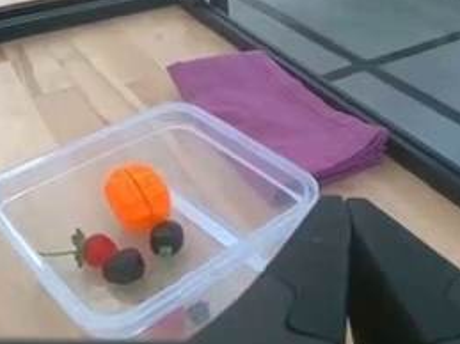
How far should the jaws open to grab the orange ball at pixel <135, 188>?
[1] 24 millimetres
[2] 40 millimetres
2

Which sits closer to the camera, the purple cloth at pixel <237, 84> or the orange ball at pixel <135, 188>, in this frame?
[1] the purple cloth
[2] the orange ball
2

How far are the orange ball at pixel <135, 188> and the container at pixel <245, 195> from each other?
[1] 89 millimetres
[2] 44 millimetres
1

